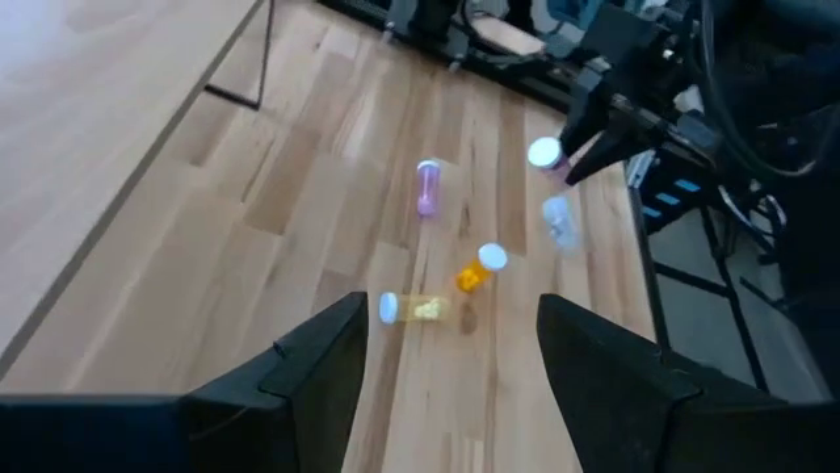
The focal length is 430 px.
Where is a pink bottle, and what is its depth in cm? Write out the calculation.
Position in the image: (427, 168)
Edge pixels: (429, 160), (429, 216)
Apparent size = 216 − 160 = 56 px
True size ≈ 6.7 cm
Distance from the camera = focal length × true size ÷ apparent size = 430 × 6.7 ÷ 56 = 51.4 cm
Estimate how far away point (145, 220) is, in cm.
35.9
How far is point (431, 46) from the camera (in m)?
0.62
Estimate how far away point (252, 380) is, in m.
0.06
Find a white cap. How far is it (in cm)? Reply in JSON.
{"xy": [491, 251], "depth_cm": 40.8}
